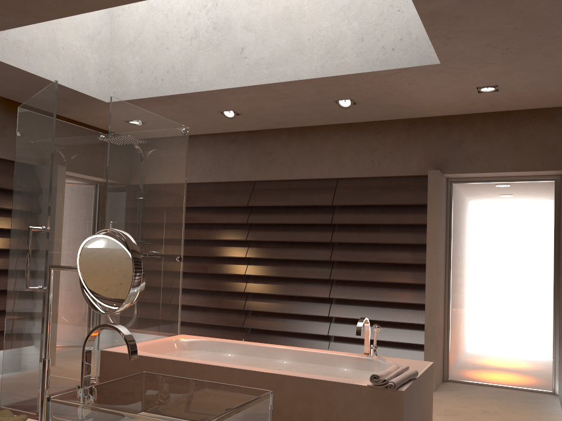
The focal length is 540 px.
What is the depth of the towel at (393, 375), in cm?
289.9
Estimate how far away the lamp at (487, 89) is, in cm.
412.7
